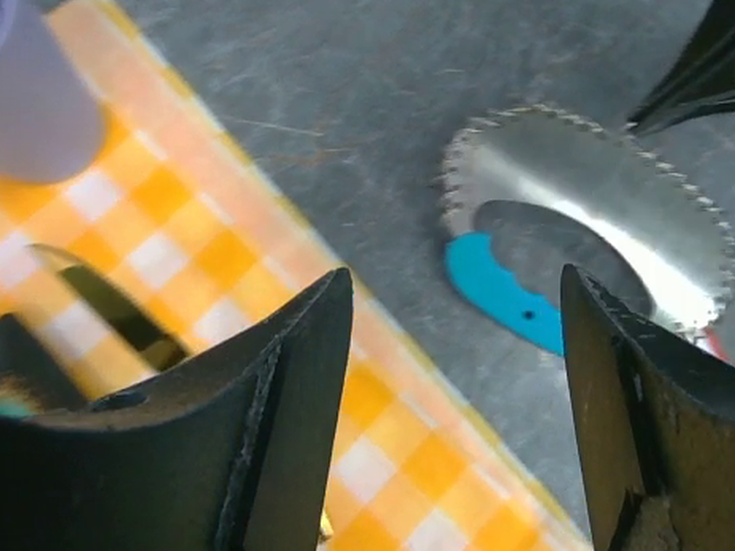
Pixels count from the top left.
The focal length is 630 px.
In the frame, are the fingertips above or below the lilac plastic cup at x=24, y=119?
below
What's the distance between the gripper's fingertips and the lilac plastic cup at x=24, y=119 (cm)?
22.8 cm
